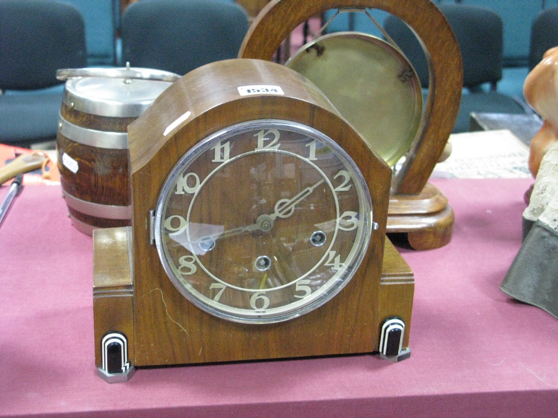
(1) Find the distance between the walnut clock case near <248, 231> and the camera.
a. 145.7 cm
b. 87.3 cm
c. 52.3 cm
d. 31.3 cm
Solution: b
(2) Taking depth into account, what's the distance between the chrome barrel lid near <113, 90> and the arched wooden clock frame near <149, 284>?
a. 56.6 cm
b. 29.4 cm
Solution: b
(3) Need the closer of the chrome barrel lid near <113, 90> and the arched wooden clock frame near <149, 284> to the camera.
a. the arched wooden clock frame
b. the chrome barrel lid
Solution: a
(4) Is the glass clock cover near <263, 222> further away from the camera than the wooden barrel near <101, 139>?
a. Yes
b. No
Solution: b
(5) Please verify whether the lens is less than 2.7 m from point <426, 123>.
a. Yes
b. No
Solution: a
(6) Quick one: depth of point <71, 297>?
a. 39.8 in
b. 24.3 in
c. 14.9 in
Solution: a
